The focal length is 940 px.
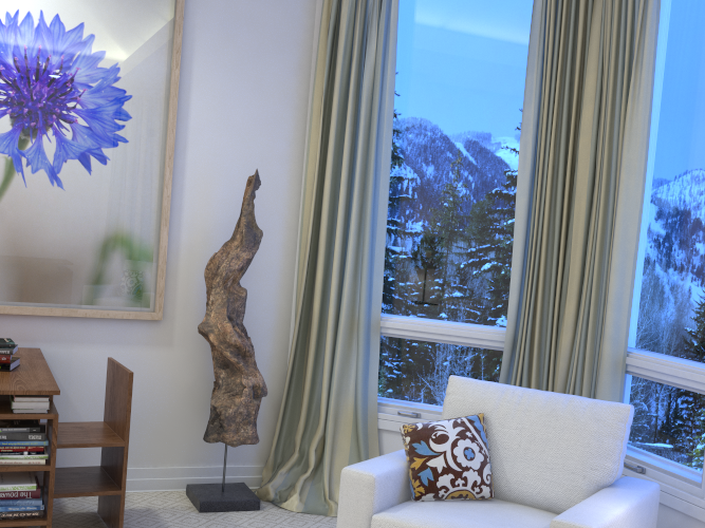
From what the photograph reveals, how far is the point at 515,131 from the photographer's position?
12.7 feet

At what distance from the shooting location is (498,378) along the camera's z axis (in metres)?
3.82

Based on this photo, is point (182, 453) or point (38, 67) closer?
point (38, 67)

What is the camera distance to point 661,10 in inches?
136

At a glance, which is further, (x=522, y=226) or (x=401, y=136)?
(x=401, y=136)

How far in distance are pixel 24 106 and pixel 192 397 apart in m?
1.36

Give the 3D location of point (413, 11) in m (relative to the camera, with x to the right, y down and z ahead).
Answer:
(0.26, -1.08, 4.02)

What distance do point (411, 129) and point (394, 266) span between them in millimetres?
592

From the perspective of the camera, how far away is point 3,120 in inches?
143

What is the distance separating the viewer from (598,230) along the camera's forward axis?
11.5 feet

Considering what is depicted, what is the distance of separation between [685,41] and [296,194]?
1695 millimetres

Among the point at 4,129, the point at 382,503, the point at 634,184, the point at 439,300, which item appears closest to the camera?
the point at 382,503

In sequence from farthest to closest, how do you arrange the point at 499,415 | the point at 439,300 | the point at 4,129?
the point at 439,300 > the point at 4,129 > the point at 499,415

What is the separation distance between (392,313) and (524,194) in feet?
2.56

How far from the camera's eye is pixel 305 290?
13.5 feet

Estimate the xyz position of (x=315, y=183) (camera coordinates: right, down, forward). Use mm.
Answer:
(-158, -344, 4009)

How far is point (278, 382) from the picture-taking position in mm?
4142

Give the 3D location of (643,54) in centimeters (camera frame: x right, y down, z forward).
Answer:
(104, -75, 336)

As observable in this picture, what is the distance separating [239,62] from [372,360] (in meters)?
1.38

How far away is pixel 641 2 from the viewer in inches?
132

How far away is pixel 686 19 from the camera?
3.34m

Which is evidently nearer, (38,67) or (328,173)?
(38,67)

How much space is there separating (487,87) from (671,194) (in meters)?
0.94
